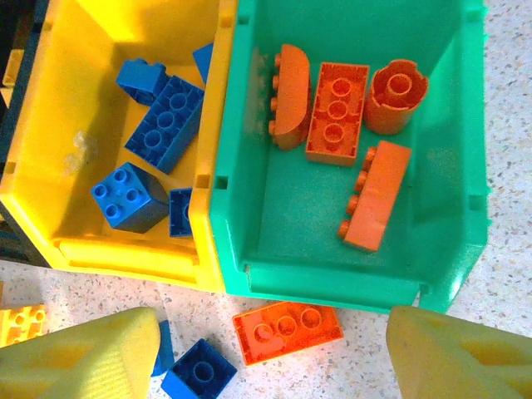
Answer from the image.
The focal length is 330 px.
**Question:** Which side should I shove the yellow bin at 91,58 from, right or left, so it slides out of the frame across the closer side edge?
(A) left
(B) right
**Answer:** B

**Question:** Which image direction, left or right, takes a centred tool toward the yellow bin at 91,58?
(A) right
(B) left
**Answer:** B

